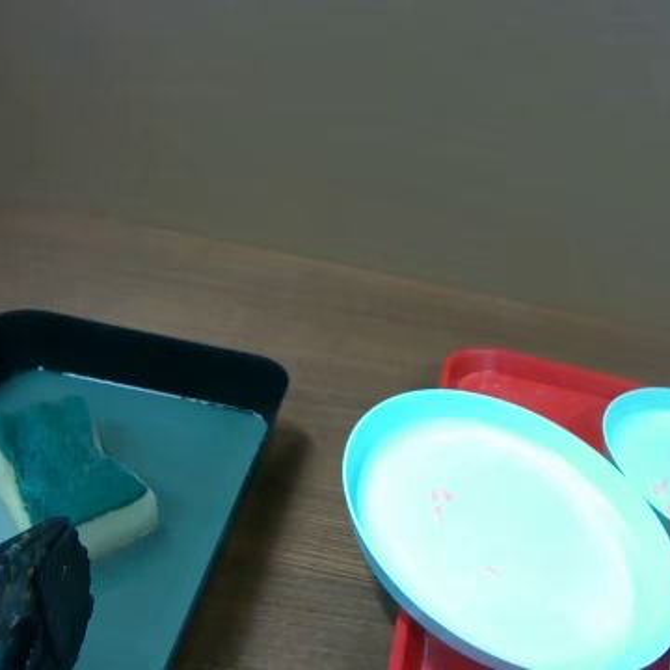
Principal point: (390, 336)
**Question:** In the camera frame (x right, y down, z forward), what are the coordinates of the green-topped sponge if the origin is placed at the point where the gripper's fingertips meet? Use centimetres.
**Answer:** (-15.5, 3.1, 18.4)

